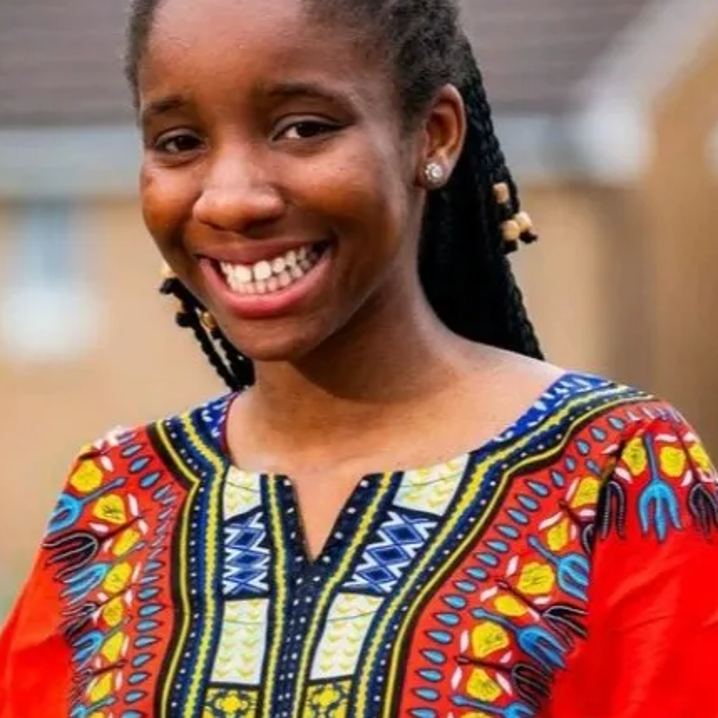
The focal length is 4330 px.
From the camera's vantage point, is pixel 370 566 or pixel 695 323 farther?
pixel 695 323

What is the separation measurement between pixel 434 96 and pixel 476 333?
306mm

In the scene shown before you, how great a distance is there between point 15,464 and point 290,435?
2731 cm

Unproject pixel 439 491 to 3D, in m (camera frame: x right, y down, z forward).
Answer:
(0.06, 0.11, 3.49)

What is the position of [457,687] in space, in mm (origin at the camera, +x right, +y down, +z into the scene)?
(76, 251, 3309)

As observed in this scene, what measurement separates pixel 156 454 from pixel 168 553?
17 centimetres

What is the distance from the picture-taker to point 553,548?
338cm

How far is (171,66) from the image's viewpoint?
347 cm

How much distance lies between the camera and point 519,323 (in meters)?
3.80

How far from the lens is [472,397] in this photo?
3.58 meters

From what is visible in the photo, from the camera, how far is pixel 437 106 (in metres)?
3.55

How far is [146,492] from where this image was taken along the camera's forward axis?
12.1ft

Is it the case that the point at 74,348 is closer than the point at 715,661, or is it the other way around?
the point at 715,661

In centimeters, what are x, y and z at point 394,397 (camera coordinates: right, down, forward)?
(3, 3, 360)

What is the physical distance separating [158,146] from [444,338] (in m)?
0.31

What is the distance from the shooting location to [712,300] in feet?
98.1

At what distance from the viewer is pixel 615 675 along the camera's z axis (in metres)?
3.30

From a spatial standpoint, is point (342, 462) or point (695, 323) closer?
point (342, 462)

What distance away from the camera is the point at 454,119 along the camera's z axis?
3.57 meters

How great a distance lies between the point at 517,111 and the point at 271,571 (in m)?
25.0

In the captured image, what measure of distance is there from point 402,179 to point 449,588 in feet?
1.11
